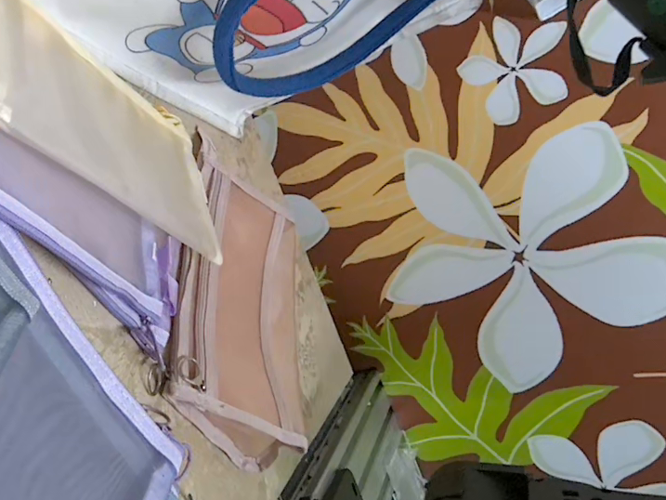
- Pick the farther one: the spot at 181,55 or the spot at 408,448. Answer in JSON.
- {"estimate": "spot at 408,448"}
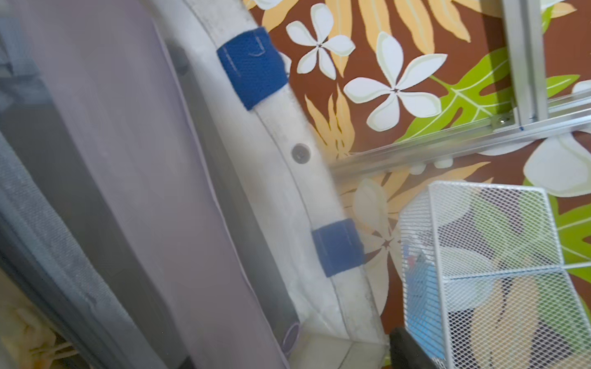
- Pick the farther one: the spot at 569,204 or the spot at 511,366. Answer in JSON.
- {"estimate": "spot at 569,204"}
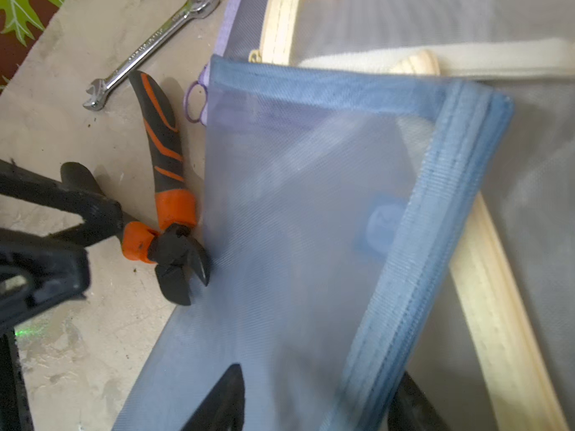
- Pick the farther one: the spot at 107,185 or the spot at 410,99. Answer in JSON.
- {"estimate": "spot at 107,185"}
